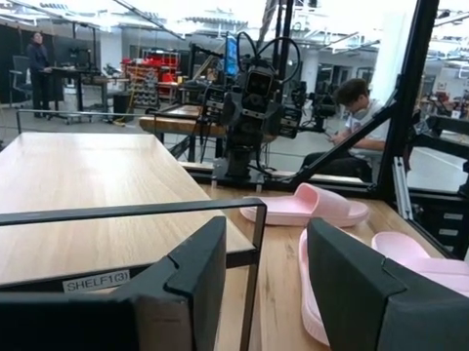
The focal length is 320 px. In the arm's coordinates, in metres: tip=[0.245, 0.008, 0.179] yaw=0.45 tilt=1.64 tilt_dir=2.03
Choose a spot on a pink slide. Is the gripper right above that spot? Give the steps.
Pink slide: pixel (449, 272)
Spot straight below the gripper: below the picture
Offset right in the picture ≈ 0.246 m
Offset up in the picture ≈ 0.226 m
Picture right, in the arm's axes = (cos(yaw), sin(yaw)) = (cos(0.45), sin(0.45)) = (0.900, 0.435)
Picture up, in the arm's axes = (-sin(yaw), cos(yaw)) = (-0.435, 0.900)
Move = offset right × picture right + offset up × picture up = 0.246 × (0.900, 0.435) + 0.226 × (-0.435, 0.900) = (0.123, 0.310) m
Target = tip + move = (0.245, 0.008) + (0.123, 0.310) = (0.368, 0.318) m
Length of the move = √(0.123² + 0.310²) = 0.334 m
Lined up (within 0.02 m)? 0.334 ≥ 0.02, so no
